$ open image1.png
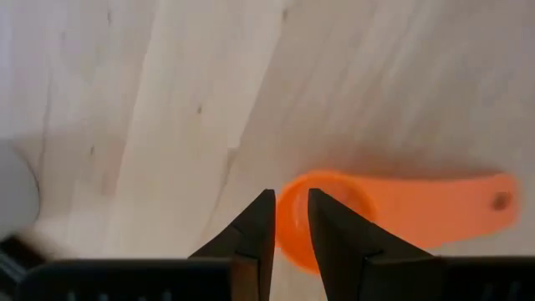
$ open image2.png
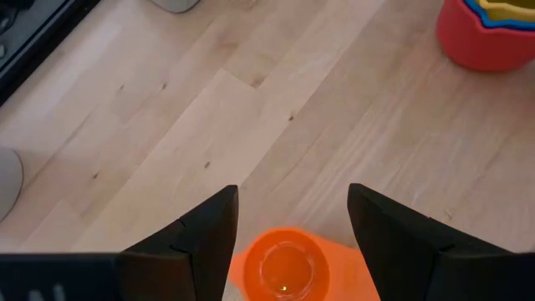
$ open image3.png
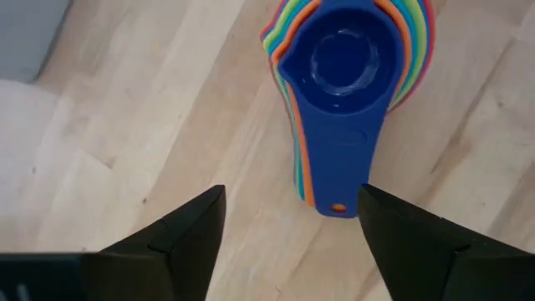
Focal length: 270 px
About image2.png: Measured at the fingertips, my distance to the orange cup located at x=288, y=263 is four inches.
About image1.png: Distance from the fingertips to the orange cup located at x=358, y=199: two inches.
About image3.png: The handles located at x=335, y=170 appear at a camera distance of six inches.
